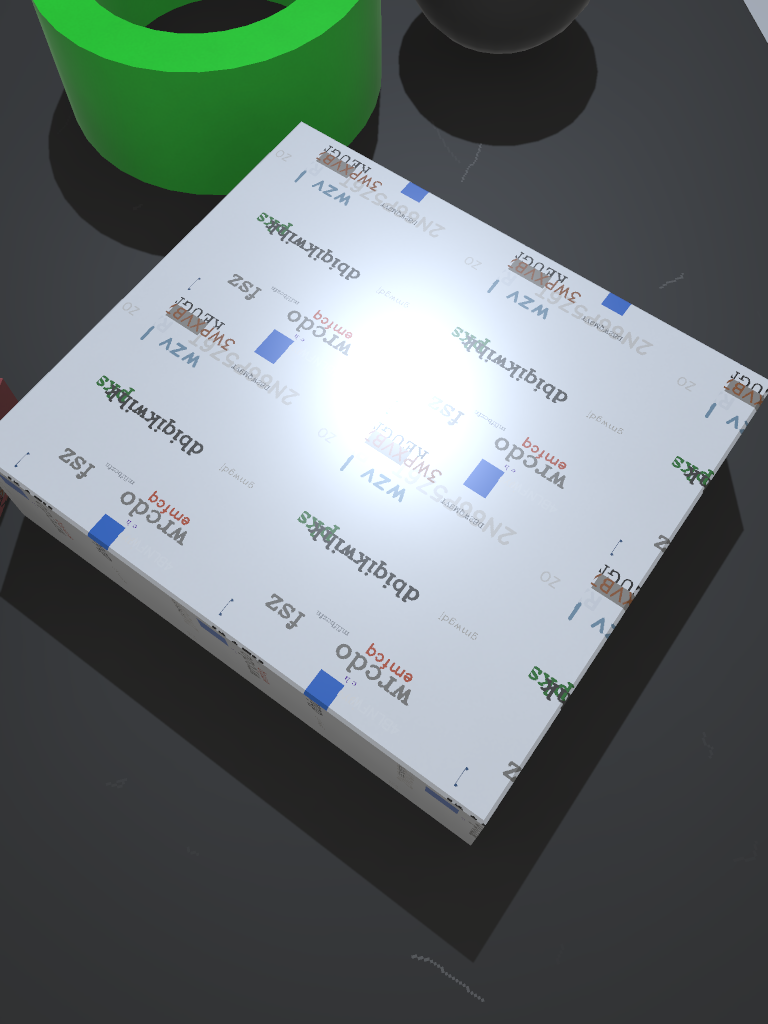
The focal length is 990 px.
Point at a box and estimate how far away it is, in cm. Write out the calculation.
Location: (379, 464)
Edge pixels: (129, 292), (622, 614)
Size in the image = sqrt((622 - 129)^2 + (614 - 292)^2) = 589 px
Real size: about 14.6 cm
Depth = focal length * real size / size in the image = 990 * 14.6 / 589 = 24.5 cm
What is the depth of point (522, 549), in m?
0.223
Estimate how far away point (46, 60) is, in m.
0.340
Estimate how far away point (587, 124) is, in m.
0.327
